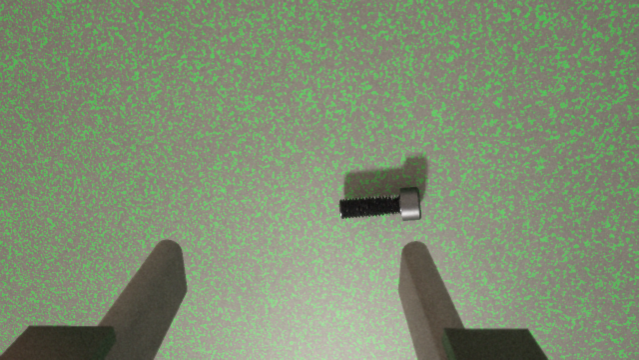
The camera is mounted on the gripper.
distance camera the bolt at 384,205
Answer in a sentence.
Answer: Relative to the camera, the bolt at 384,205 sits at a depth of 224 mm.
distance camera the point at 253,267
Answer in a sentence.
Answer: Relative to the camera, the point at 253,267 sits at a depth of 266 mm.
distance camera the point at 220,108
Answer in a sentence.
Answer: Relative to the camera, the point at 220,108 sits at a depth of 242 mm.
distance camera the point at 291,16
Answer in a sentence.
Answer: Relative to the camera, the point at 291,16 sits at a depth of 220 mm.
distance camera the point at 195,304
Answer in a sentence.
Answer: Relative to the camera, the point at 195,304 sits at a depth of 283 mm.
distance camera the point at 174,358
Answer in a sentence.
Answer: Relative to the camera, the point at 174,358 sits at a depth of 299 mm.
